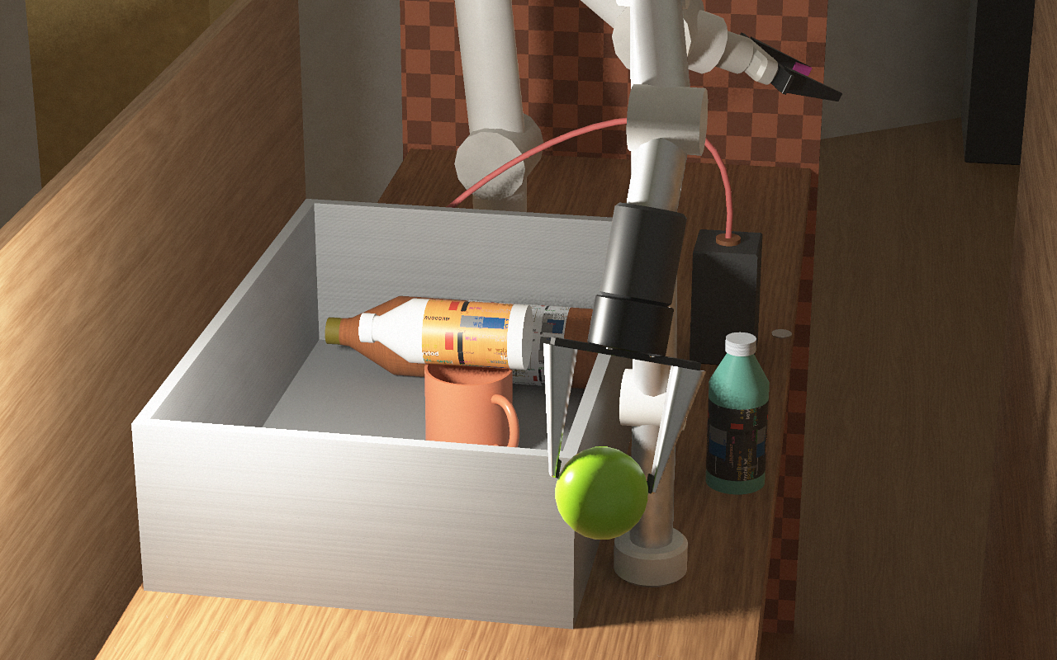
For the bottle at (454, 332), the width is 6 cm.
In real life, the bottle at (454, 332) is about 18 cm long.
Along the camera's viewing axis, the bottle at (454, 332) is 228 cm out.
